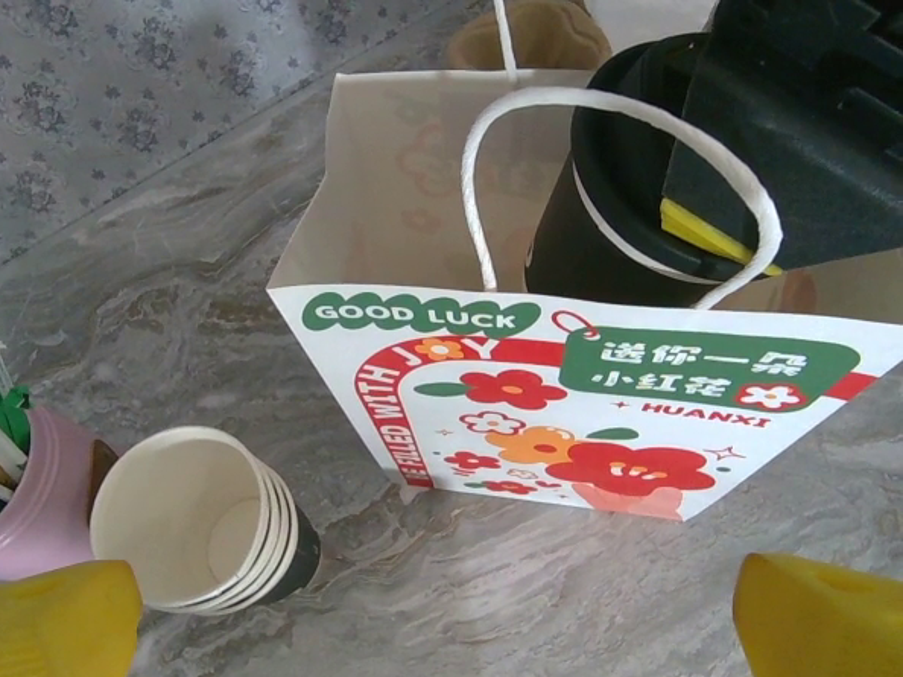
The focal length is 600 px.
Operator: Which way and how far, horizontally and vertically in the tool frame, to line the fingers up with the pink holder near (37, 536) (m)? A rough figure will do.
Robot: Left 0.22 m / down 0.16 m
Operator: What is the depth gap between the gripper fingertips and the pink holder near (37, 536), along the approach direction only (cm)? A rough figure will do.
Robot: Roughly 18 cm
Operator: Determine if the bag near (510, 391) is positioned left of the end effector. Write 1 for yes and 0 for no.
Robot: 0
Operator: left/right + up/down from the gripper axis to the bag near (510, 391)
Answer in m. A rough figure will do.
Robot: Right 0.03 m / down 0.05 m
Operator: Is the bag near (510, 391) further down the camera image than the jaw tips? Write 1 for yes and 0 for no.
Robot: 0
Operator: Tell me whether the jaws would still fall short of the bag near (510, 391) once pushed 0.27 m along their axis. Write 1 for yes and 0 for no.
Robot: 0
